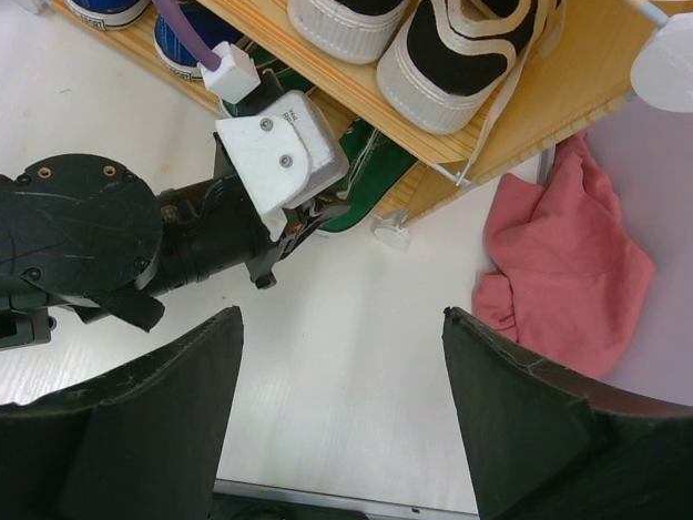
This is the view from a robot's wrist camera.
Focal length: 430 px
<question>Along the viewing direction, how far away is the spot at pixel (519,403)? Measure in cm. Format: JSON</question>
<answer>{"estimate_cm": 8.5}</answer>
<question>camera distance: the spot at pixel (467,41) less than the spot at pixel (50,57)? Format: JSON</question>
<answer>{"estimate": true}</answer>
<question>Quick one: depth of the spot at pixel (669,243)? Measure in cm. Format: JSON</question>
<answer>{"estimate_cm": 42.3}</answer>
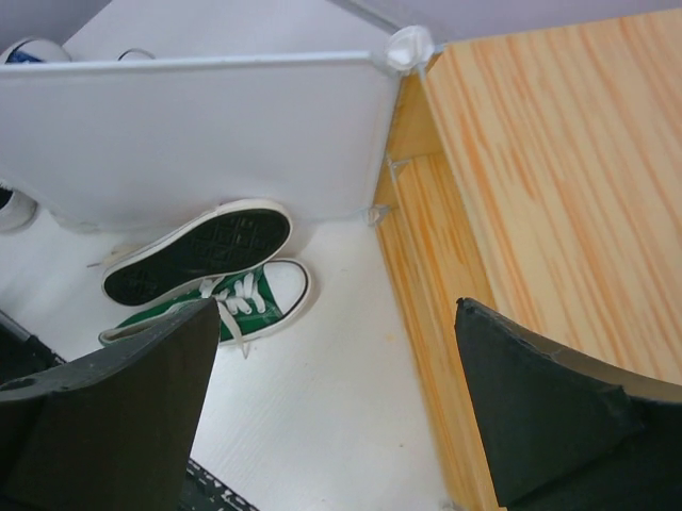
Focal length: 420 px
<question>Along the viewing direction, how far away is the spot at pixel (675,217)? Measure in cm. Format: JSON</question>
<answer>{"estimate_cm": 26.8}</answer>
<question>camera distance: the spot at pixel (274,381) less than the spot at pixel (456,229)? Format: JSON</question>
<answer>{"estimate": false}</answer>
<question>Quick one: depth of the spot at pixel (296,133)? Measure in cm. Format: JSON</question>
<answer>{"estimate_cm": 40.1}</answer>
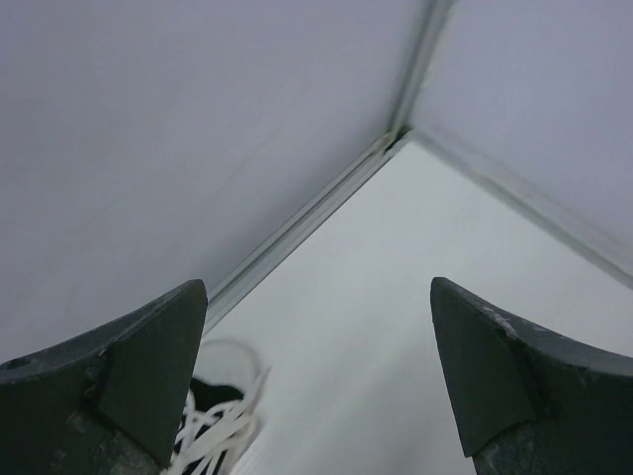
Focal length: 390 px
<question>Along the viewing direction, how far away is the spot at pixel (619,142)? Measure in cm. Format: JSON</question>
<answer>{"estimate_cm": 45.3}</answer>
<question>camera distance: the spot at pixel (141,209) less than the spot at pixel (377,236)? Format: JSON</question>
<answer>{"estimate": true}</answer>
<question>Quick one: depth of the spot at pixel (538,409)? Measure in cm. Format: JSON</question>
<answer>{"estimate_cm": 7.5}</answer>
